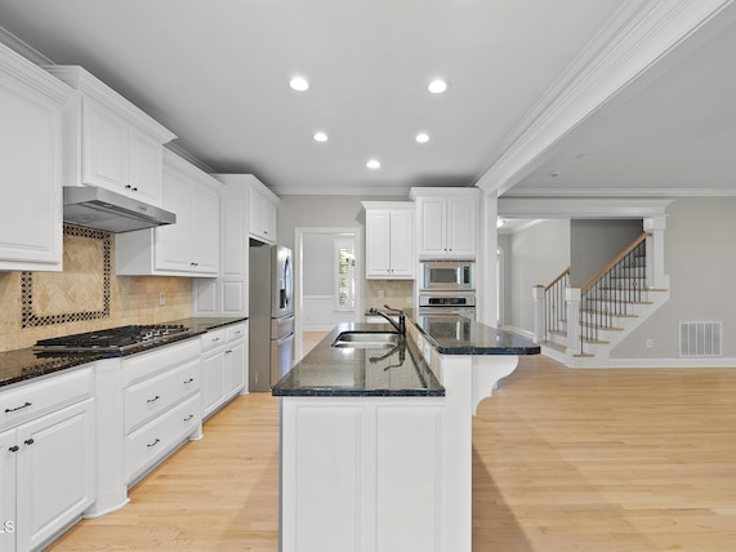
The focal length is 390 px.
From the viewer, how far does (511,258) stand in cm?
989

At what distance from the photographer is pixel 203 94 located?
283cm

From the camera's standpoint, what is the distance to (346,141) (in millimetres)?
3682

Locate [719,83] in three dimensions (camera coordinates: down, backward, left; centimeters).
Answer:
(-132, -254, -240)

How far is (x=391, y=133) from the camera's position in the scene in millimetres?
3480

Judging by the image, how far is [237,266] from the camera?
4.36 m

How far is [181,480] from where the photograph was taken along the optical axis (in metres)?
2.54

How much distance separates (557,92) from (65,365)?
3.29m

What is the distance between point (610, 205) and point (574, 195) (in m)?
0.54

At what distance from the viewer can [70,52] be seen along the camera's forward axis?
2.34 meters

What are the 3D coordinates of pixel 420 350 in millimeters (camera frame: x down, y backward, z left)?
(407, -2112, -293)

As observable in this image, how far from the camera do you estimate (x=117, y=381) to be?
2.19 m

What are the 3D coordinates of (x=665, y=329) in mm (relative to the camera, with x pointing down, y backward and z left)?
(806, -5635, -4490)

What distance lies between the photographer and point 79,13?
6.57 feet

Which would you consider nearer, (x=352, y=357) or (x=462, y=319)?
(x=352, y=357)

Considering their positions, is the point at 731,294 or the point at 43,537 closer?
the point at 43,537

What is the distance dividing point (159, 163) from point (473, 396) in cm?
283

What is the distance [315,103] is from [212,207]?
1.83 metres

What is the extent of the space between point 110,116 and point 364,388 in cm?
237

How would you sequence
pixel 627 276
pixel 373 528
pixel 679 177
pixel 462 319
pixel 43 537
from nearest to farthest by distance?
pixel 373 528 < pixel 43 537 < pixel 462 319 < pixel 679 177 < pixel 627 276

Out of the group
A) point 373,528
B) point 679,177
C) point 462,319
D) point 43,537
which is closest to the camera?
point 373,528

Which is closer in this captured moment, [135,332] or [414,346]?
[414,346]

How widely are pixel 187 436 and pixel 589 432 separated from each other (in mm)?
3297
